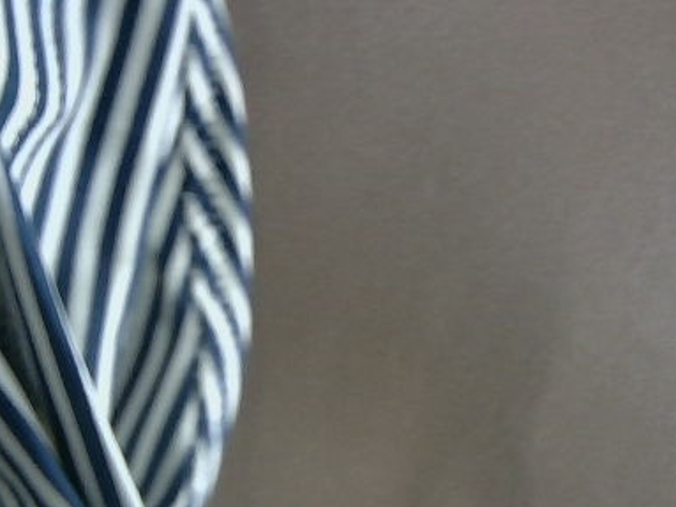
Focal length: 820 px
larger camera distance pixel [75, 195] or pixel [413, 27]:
Pixel [413, 27]
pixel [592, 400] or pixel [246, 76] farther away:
Pixel [592, 400]
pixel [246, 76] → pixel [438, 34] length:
4.2cm
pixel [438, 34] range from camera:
17.0cm
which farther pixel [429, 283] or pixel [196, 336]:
Pixel [429, 283]
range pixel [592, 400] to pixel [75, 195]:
12.2cm
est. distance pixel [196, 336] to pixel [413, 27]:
7.7cm
